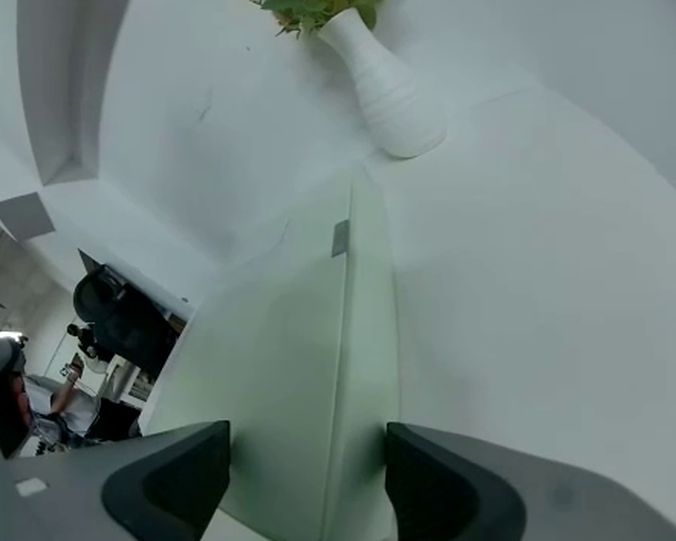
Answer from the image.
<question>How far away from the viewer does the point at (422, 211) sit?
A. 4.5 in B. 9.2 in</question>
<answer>B</answer>
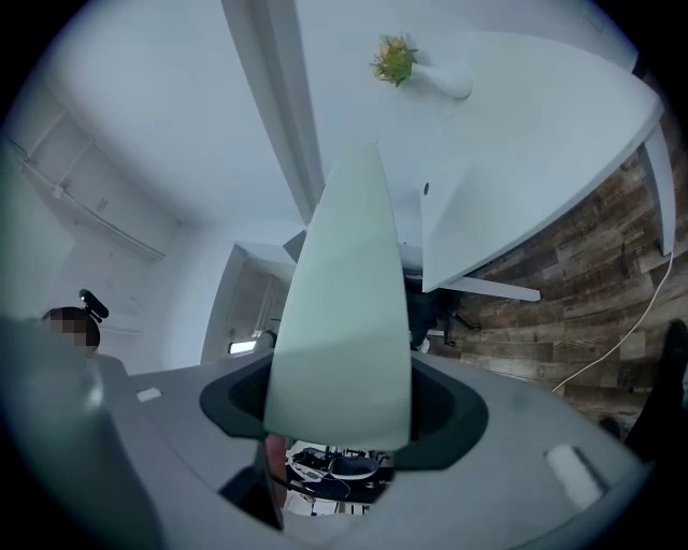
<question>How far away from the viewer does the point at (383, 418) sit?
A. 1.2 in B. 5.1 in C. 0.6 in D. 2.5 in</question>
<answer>D</answer>
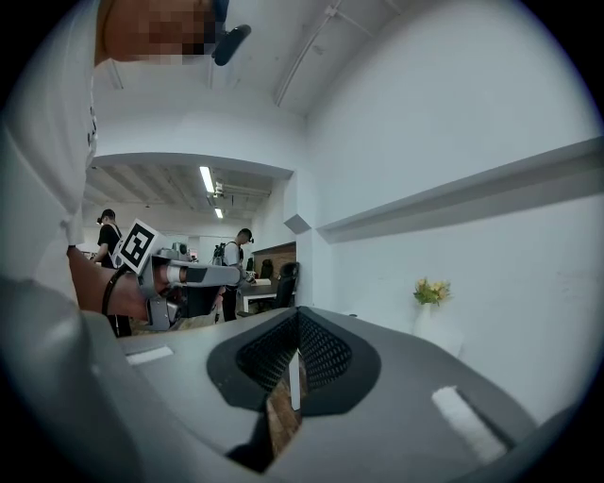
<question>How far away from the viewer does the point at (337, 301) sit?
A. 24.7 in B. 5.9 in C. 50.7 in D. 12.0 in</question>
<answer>C</answer>
